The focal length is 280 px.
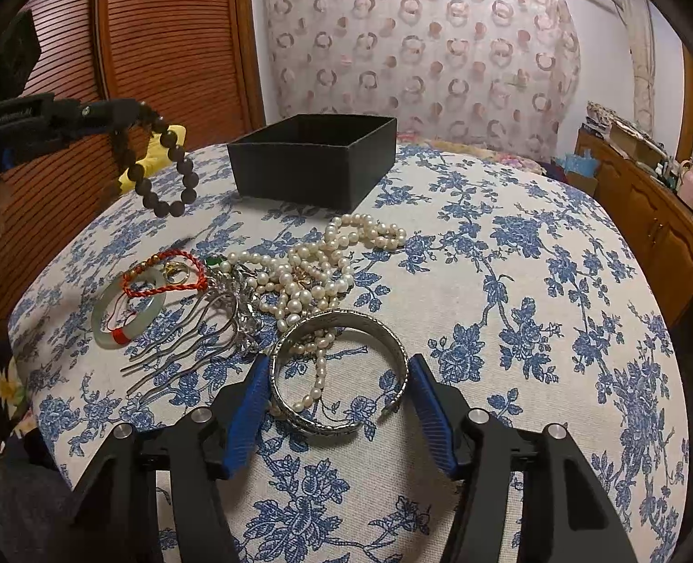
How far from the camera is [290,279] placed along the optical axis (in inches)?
6.36

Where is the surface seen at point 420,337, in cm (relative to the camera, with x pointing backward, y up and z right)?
(-14.0, -2.9, 3.8)

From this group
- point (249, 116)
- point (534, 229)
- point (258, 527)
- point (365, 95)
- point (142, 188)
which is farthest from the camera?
point (365, 95)

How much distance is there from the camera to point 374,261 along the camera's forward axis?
18.4 centimetres

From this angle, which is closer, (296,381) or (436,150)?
(296,381)

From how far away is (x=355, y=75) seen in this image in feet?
5.492

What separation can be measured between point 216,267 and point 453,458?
16.7 centimetres

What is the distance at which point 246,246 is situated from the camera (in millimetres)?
204

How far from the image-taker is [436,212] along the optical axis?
0.226m

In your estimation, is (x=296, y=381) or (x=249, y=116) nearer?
(x=296, y=381)

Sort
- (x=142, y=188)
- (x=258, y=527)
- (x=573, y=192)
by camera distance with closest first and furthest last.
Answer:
1. (x=258, y=527)
2. (x=142, y=188)
3. (x=573, y=192)

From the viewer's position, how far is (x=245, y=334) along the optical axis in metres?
0.136

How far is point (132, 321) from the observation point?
0.142 m

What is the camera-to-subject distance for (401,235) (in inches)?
7.64

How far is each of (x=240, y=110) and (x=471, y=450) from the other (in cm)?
149.0

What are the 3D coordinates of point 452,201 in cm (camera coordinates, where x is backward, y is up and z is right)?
(-24.0, 7.3, 9.7)

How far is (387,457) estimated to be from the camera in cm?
9.8

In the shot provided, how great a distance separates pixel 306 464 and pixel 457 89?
85.37 inches

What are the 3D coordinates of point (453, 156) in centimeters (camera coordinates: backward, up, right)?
(-32.9, 16.5, 14.1)

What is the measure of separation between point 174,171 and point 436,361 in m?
0.460

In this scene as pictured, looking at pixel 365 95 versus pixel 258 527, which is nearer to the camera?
pixel 258 527

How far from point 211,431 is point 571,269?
0.811 ft

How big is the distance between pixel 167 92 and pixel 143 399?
1107mm
